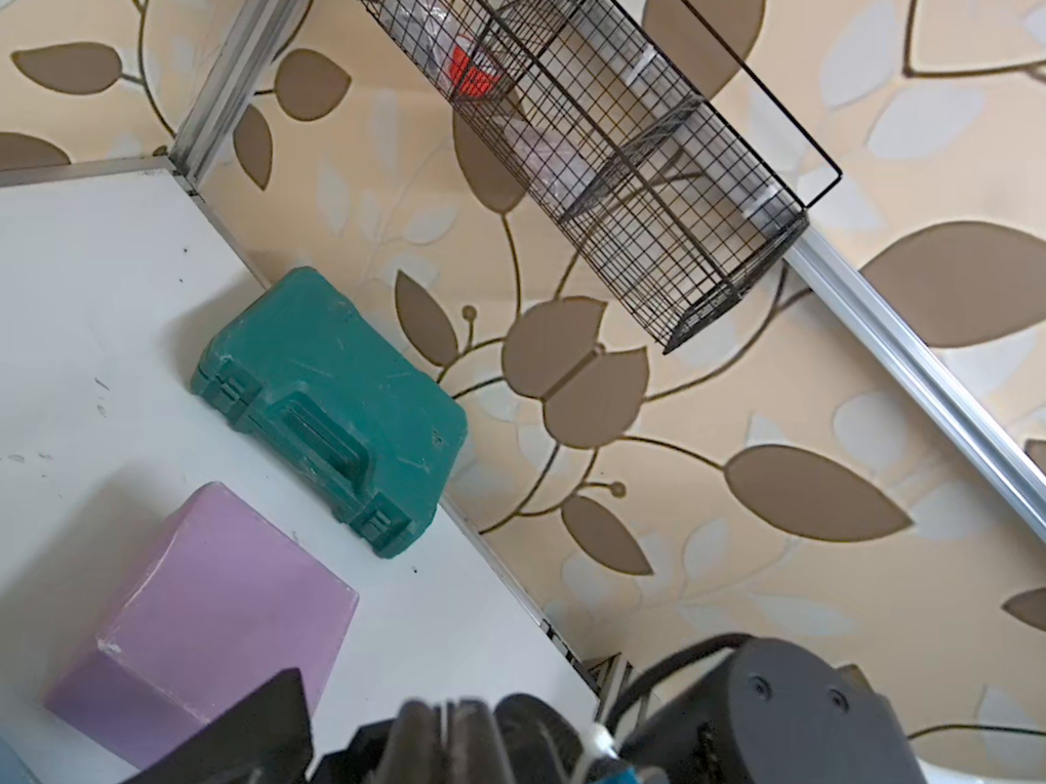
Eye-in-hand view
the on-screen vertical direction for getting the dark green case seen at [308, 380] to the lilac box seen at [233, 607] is down
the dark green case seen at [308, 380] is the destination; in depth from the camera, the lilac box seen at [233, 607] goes farther
